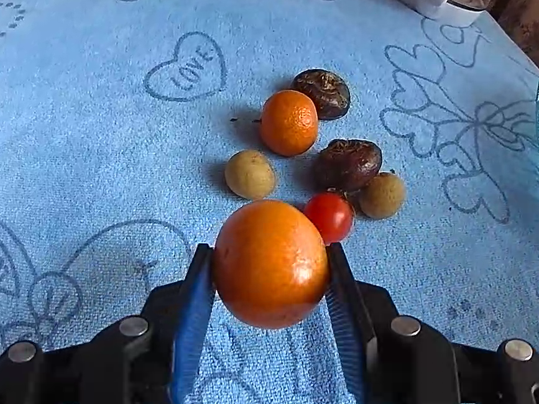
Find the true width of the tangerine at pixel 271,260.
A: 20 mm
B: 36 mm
B
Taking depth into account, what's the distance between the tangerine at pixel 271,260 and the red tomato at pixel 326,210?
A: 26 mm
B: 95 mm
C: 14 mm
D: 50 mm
B
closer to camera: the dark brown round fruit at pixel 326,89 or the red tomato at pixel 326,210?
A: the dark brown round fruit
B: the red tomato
B
